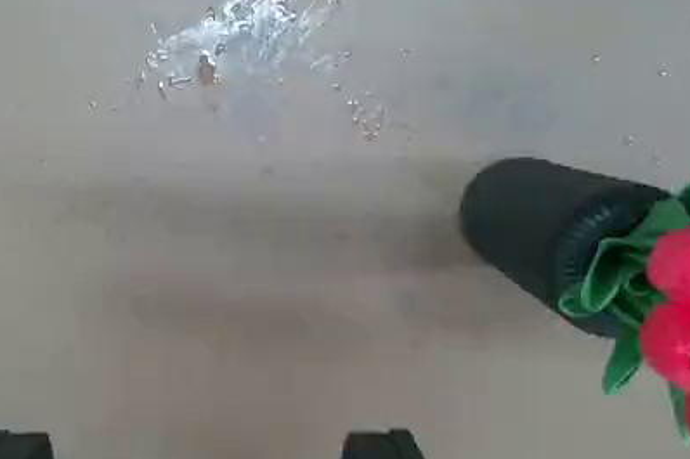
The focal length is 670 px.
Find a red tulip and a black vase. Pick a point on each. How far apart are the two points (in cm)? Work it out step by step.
Red tulip: pixel (689, 349), depth ≈ 26.4 cm
Black vase: pixel (536, 215), depth ≈ 42.0 cm
Difference across the image ≈ 5.8 cm
Depth difference = 42.0 - 26.4 = 15.6 cm
Straight-line distance = sqrt(difference across the image^2 + depth difference^2) = sqrt(5.8^2 + 15.6^2) = 16.6 cm
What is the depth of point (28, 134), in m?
0.566
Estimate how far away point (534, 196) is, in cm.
43.9
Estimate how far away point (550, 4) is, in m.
0.540
